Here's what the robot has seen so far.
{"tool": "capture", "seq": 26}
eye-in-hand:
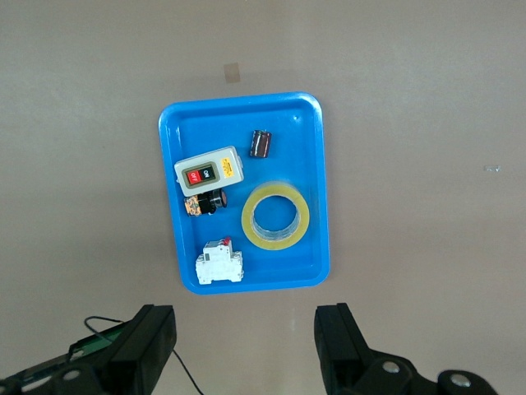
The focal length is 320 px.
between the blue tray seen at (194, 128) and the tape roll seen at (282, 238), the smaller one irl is the tape roll.
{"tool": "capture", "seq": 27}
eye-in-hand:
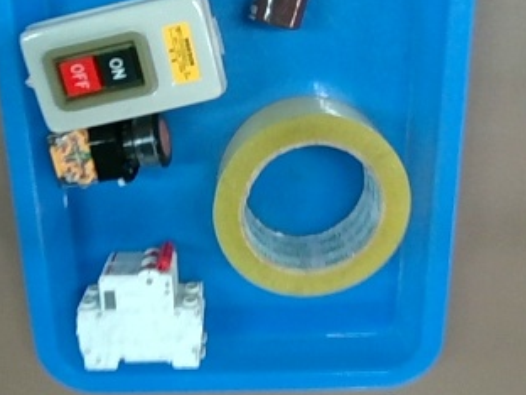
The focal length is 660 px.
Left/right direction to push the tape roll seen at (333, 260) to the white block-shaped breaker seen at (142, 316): left.
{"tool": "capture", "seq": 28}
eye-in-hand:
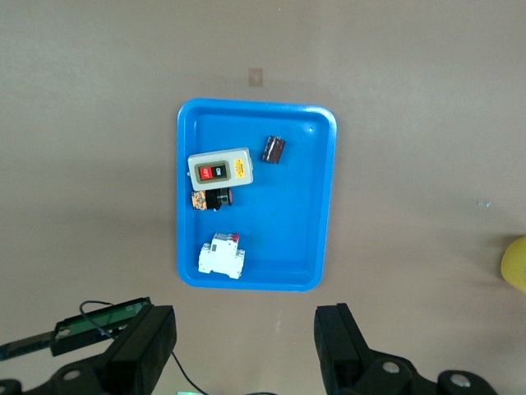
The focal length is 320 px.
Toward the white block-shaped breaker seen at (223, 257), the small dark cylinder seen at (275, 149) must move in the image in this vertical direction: down.
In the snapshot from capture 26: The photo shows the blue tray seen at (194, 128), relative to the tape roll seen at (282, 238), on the left.
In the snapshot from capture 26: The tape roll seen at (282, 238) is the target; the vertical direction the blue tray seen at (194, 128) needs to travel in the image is down.
